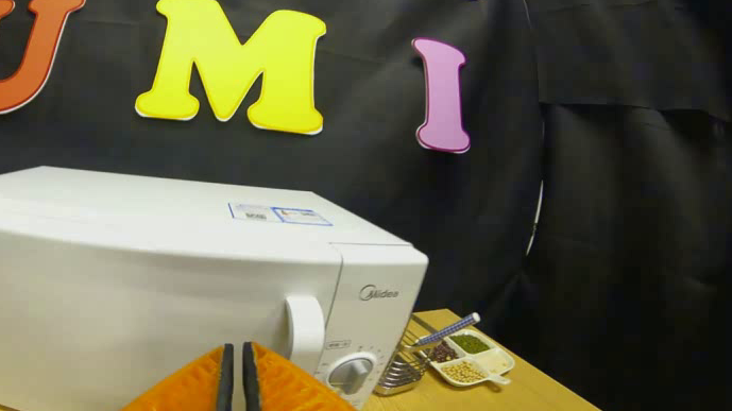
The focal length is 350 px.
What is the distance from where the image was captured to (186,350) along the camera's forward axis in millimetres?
164

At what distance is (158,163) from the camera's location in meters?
0.459

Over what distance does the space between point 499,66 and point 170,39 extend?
0.779 meters

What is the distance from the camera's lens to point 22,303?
11.0cm

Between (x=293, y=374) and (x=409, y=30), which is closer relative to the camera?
(x=293, y=374)

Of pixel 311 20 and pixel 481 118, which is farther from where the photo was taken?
pixel 481 118

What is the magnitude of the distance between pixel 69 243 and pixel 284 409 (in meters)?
0.137

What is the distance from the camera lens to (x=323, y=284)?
19.3 centimetres

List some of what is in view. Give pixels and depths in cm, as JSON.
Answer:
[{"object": "handle", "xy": [305, 329], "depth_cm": 16.8}, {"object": "white microwave", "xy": [123, 296], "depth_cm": 14.0}, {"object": "small metal rack", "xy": [405, 372], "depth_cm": 39.2}, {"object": "dial", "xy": [354, 372], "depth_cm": 22.3}]

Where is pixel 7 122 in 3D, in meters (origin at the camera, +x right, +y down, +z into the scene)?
(-0.559, -0.158, 0.301)

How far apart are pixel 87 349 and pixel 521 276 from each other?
38.86 inches

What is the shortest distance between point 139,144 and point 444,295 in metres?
0.738

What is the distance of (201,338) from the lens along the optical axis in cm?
16.7

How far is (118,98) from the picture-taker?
0.409m

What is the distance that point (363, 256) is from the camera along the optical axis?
8.13 inches

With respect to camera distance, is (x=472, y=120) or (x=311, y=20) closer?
(x=311, y=20)

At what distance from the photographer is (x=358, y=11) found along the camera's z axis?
0.605 metres

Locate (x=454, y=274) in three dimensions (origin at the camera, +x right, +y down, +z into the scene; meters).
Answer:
(0.219, 0.181, 0.783)
